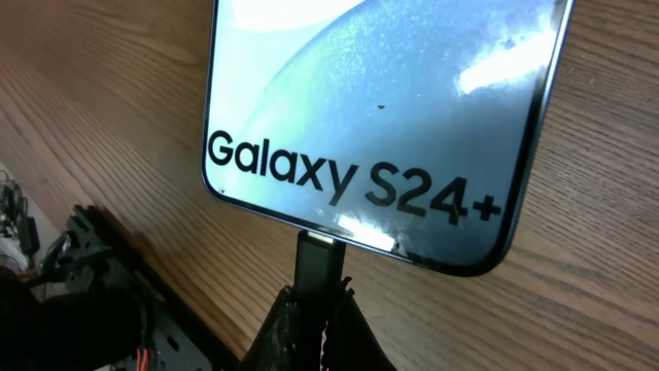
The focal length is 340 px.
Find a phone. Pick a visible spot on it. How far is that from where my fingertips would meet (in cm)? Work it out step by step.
Where the fingertips would meet: at (325, 306), depth ≈ 9.5 cm
Phone: at (378, 96), depth ≈ 6.9 cm
Forward = object depth − fingertip depth = 6.9 − 9.5 = -2.6 cm
Right of the fingertips ≈ 1.1 cm
Down from the fingertips ≈ -5.3 cm
Straight-line distance = √(forward² + right² + down²) = √((-2.6)² + 1.1² + (-5.3)²) = 6.0 cm
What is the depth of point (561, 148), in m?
0.198
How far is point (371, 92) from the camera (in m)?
0.069
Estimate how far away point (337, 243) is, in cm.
7.7
